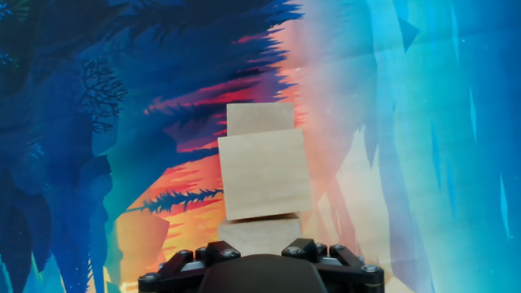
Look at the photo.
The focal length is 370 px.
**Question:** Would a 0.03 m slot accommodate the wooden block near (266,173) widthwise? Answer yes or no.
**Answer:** no

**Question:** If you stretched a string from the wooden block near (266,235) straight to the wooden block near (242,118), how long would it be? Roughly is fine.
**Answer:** The distance separating the wooden block near (266,235) and the wooden block near (242,118) is roughly 0.11 m.

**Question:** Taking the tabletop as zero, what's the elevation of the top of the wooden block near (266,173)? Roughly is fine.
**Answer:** Measured up from the tabletop, the highest point of the wooden block near (266,173) is at 0.12 m.

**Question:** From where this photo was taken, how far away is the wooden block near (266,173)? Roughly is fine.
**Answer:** Relative to the camera, the wooden block near (266,173) sits at a depth of 0.26 m.

